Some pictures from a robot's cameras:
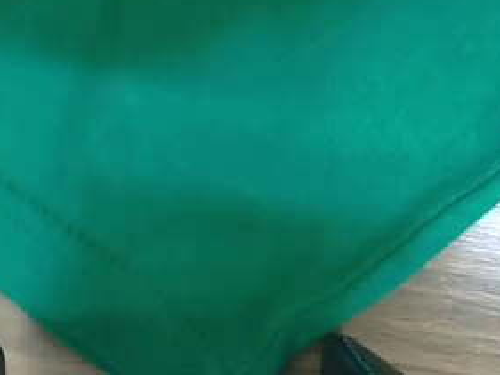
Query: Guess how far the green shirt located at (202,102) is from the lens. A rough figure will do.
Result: ~13 cm
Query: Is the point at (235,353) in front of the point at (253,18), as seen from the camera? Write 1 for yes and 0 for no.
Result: 0
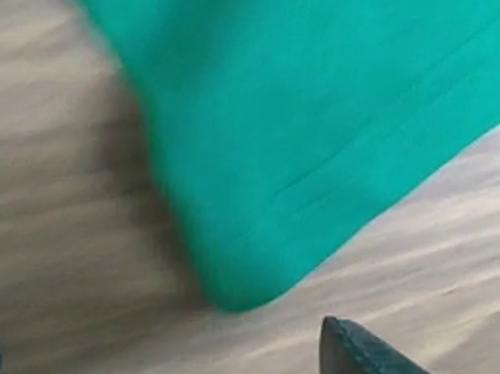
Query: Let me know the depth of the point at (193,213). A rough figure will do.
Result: ~15 cm
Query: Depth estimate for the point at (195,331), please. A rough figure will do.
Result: ~16 cm
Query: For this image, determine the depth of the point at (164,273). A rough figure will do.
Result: ~16 cm
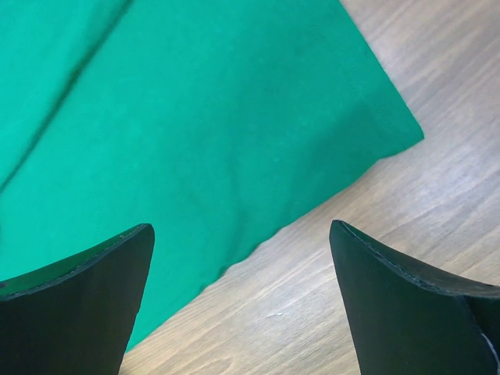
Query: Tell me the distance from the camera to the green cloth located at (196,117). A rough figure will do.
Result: ~24 cm
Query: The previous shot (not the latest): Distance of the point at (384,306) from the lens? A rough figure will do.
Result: ~18 cm
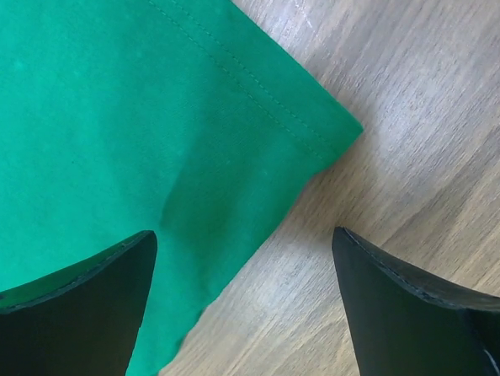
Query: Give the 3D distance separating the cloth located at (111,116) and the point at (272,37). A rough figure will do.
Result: ~8 cm
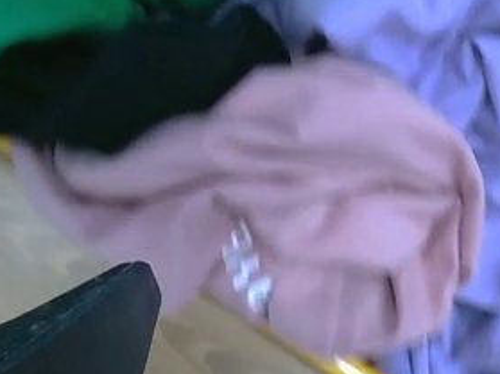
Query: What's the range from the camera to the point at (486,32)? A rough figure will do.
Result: ~26 cm
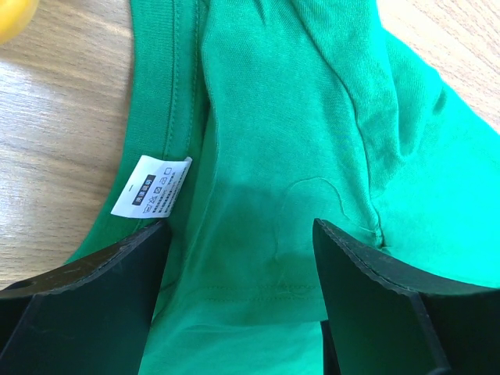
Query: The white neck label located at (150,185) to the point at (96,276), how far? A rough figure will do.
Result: ~6 cm
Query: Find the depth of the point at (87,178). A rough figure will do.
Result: ~13 cm
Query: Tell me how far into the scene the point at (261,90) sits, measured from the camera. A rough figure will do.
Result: ~15 cm
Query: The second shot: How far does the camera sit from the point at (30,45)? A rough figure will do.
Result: ~13 cm
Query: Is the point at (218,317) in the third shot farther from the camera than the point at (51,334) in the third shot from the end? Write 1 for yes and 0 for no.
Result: 1
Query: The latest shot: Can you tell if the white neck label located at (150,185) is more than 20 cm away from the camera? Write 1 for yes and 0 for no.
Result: 0
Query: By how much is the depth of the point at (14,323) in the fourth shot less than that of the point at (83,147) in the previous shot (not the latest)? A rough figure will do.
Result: 19 cm
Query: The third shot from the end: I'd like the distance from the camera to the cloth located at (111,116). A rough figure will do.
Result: ~15 cm
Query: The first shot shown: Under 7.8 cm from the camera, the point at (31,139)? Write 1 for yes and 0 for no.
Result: 0
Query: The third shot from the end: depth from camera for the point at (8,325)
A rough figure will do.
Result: ~6 cm
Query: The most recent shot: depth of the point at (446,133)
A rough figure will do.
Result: ~21 cm
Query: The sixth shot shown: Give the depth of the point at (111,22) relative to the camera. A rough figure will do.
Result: ~12 cm
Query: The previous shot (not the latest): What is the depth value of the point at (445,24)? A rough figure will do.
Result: ~25 cm
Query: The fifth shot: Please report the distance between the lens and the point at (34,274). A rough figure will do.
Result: ~34 cm
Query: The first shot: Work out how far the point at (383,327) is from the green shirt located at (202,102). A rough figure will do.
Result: ~6 cm
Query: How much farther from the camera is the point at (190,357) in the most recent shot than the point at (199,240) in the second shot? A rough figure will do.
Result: 3 cm
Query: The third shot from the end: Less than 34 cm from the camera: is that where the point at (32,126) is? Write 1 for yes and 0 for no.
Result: 1
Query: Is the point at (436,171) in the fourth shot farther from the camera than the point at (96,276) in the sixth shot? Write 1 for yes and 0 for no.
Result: 1
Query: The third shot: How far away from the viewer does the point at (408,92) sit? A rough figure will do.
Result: ~20 cm
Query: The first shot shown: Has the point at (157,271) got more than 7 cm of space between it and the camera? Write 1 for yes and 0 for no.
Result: 1
